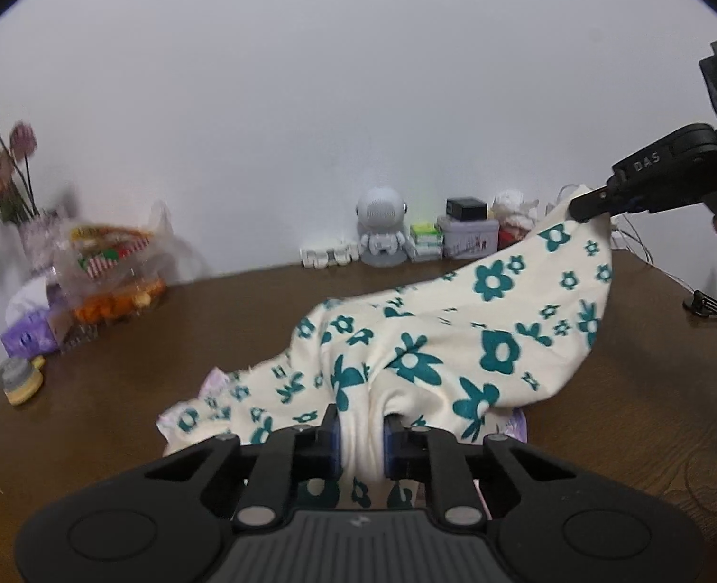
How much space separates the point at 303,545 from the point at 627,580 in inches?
2.21

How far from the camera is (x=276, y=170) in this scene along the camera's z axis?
605mm

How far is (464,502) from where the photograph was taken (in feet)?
0.198

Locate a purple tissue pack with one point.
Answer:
(27, 335)

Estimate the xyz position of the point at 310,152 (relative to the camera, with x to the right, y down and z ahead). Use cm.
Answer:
(-8.4, -24.6, 59.8)

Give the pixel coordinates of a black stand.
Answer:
(712, 304)

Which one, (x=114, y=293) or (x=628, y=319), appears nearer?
(x=628, y=319)

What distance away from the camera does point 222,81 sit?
1.709ft

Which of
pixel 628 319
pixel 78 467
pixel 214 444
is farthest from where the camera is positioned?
pixel 628 319

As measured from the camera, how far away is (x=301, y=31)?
495mm

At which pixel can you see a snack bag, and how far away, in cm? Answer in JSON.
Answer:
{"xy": [109, 270], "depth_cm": 49.4}

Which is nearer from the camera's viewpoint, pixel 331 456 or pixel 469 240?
pixel 331 456

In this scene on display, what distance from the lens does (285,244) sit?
0.661 metres

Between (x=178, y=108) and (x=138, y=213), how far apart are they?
215mm

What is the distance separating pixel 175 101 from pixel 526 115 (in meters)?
0.641

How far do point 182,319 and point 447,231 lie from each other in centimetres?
46.1

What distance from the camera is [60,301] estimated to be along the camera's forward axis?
0.477m

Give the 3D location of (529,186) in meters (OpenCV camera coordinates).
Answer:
(0.339, -0.220, 0.647)

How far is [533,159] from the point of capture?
2.044 ft

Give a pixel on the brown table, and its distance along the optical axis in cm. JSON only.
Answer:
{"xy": [171, 356], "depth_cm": 42.6}

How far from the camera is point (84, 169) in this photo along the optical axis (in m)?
0.538
